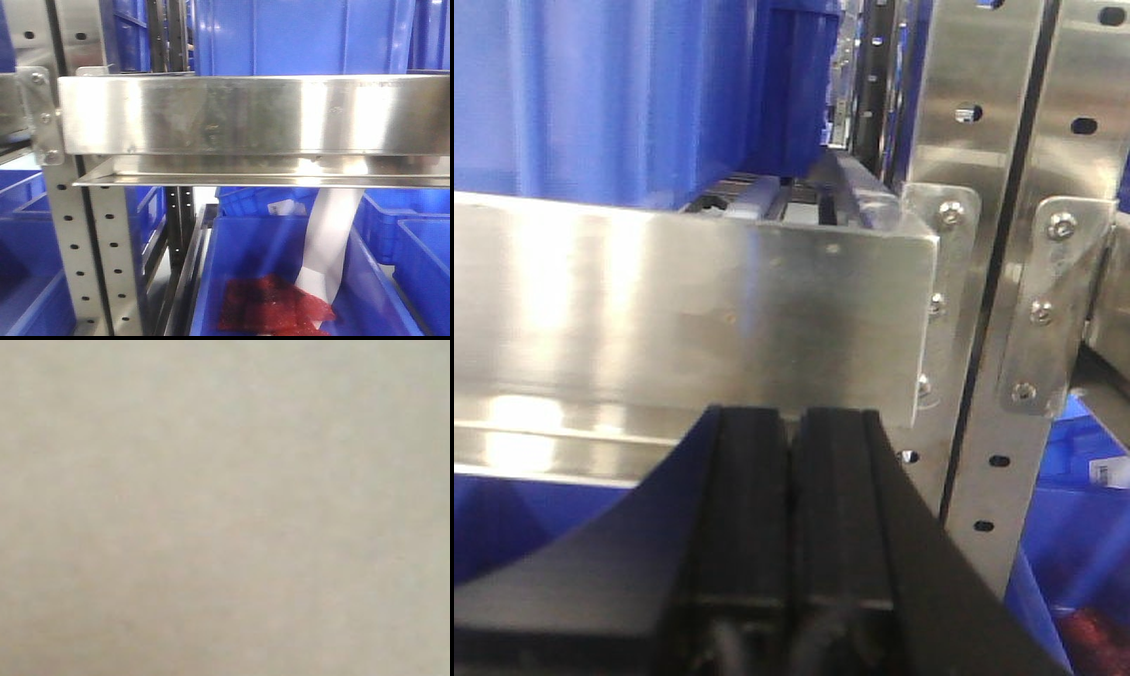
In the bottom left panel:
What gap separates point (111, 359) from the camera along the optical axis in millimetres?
75

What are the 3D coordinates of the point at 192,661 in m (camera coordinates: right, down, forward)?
(-0.003, 0.014, 0.076)

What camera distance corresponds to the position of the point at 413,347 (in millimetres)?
78

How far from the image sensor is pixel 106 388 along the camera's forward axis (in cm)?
7.5

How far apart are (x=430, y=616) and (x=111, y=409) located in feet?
0.11

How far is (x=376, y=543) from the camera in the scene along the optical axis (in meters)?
0.08

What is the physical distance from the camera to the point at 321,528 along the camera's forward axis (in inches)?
3.03

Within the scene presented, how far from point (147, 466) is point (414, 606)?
27mm

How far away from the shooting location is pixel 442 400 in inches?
3.08

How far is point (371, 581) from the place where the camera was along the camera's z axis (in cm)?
7.8

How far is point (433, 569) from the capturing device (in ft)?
0.26

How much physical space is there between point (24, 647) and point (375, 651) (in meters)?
0.03

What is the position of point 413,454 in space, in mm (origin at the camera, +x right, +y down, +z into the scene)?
(16, -5, 78)

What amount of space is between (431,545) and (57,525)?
0.109ft

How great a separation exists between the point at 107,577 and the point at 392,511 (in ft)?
0.09

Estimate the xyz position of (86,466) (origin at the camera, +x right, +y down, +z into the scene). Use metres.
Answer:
(-0.012, -0.004, 0.075)

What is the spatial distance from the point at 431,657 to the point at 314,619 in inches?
0.44

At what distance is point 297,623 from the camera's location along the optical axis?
77mm
